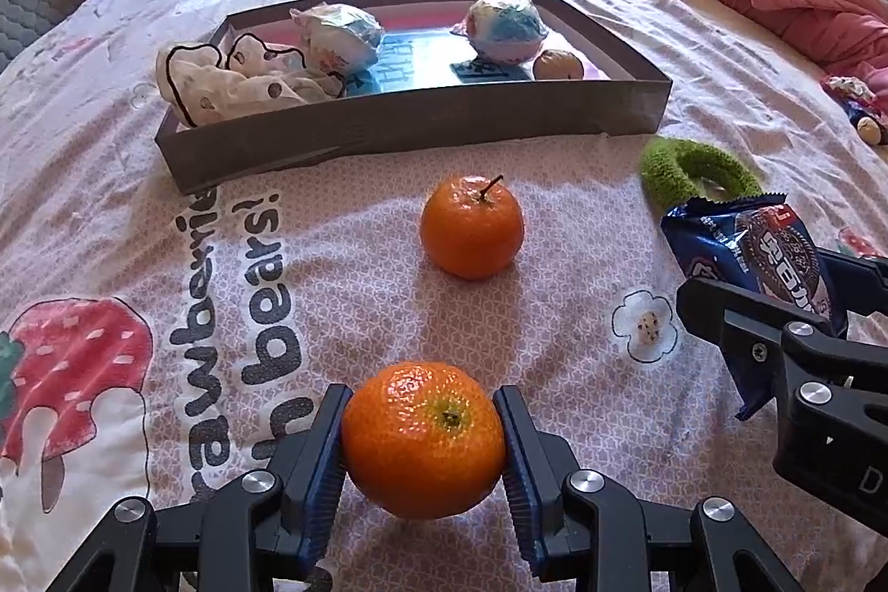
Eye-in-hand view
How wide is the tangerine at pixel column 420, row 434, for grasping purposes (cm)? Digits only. 3.7
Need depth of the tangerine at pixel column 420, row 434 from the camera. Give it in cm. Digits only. 9.0
